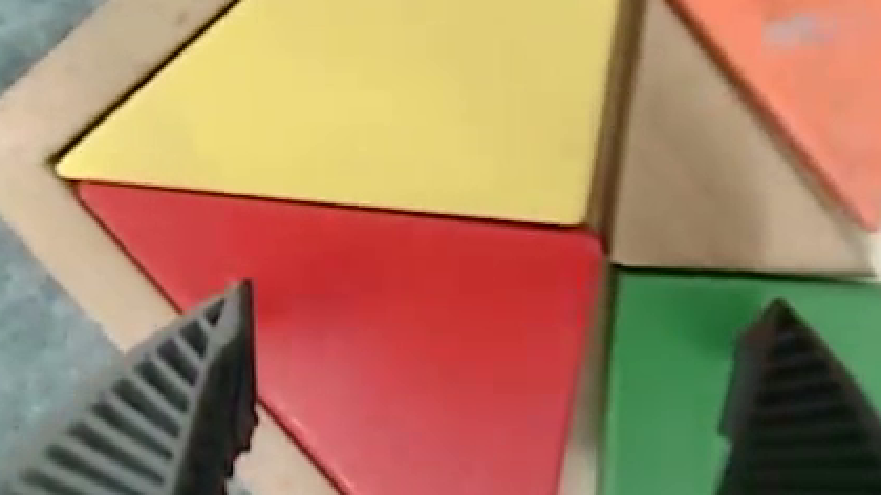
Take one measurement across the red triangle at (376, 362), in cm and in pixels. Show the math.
True span ≈ 4.1 cm
Edges: (294, 437), (528, 227)
Span in the image = √((528 − 294)² + (437 − 227)²) = 314 px
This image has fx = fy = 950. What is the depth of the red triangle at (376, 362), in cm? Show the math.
Distance = focal length × true span ÷ span in the image = 950 × 4.1 ÷ 314 = 12.4 cm
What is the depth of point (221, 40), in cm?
10.7
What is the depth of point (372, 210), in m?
0.115
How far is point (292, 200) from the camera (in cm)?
11.5
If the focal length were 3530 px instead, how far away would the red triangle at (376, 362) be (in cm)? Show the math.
Distance = focal length × true span ÷ span in the image = 3530 × 4.1 ÷ 314 = 46.1 cm
